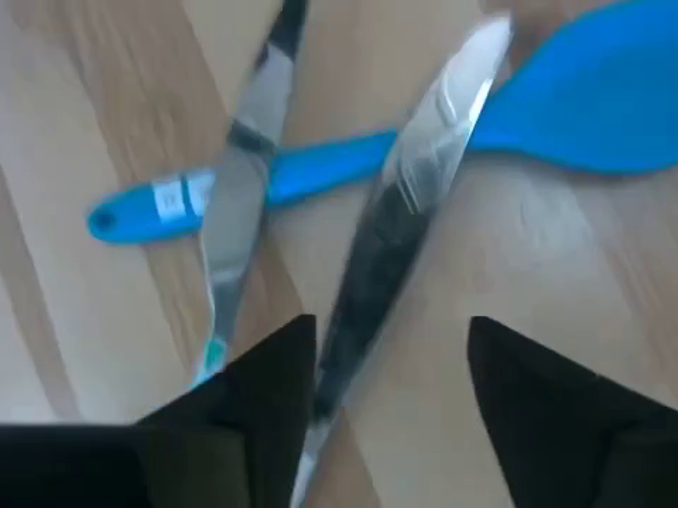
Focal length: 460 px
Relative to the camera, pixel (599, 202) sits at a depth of 12.8 cm.
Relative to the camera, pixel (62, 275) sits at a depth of 16.7 cm.
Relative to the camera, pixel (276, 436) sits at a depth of 7.2 cm.
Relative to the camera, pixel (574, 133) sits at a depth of 12.0 cm.
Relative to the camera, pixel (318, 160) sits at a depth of 13.5 cm.
